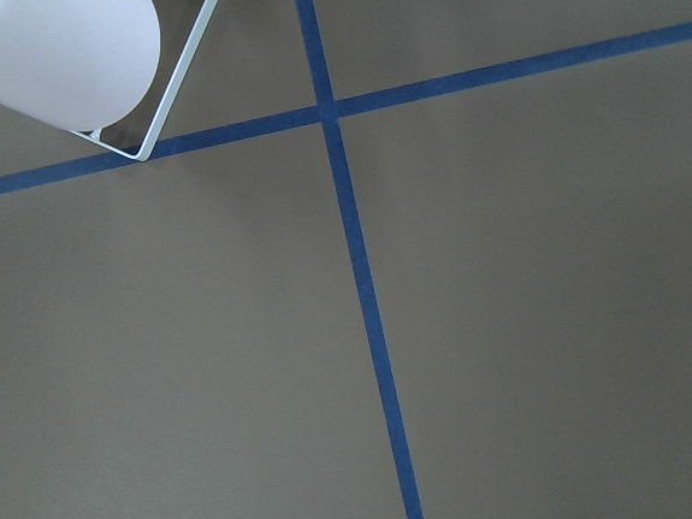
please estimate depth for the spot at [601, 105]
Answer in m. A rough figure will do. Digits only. 0.33
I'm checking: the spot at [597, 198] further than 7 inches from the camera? yes
